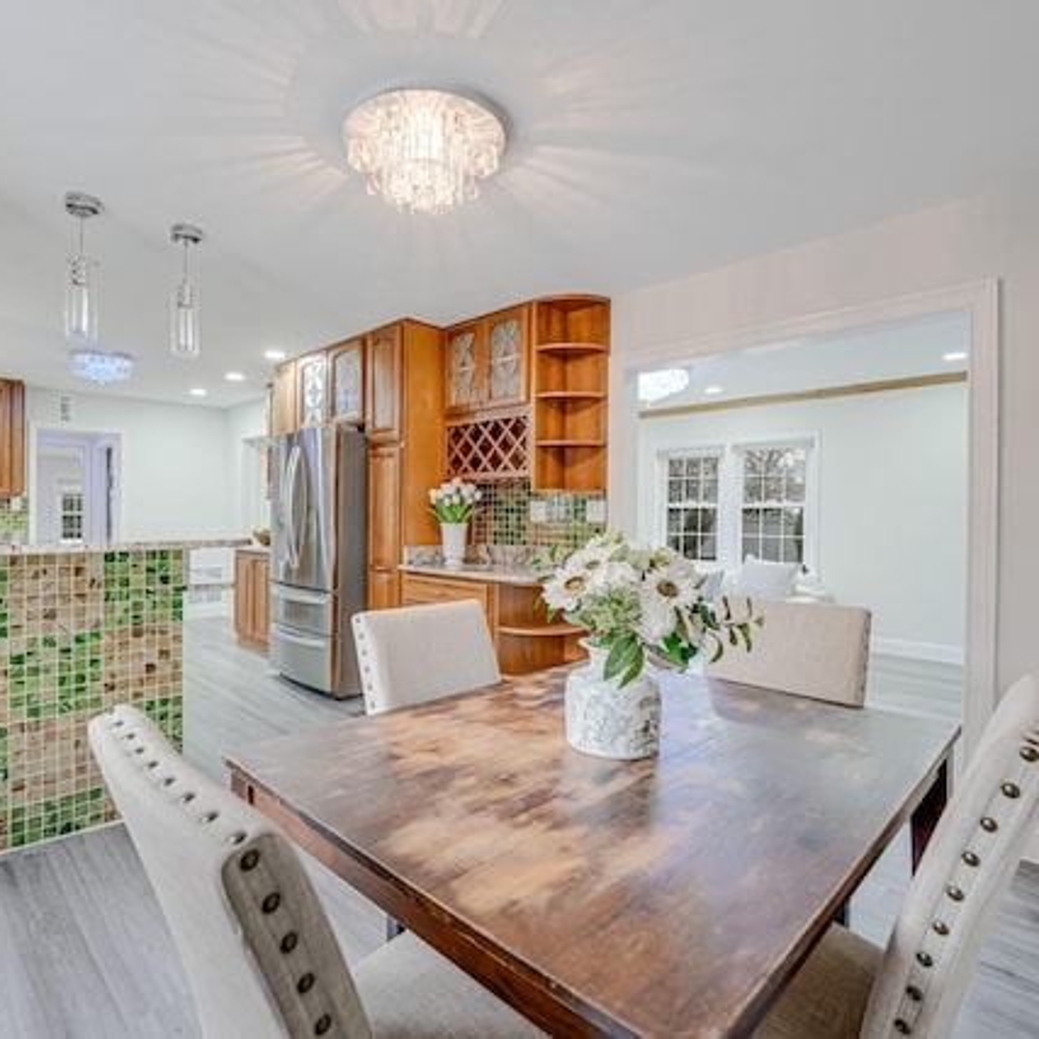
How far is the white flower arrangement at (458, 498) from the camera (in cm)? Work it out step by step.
Opposite edges: (428, 498), (482, 498)
Real span ≈ 34.3 cm
Span in pixels = 482 - 428 = 54 px
Focal length ≈ 660 px
Distance from the camera = focal length * real span / span in pixels = 660 * 34.3 / 54 = 419.2 cm
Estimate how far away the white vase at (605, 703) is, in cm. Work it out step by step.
Opposite edges: (586, 638), (587, 755)
Real span ≈ 22.8 cm
Span in pixels = sqrt((587 - 586)^2 + (755 - 638)^2) = 117 px
Distance from the camera = focal length * real span / span in pixels = 660 * 22.8 / 117 = 128.6 cm
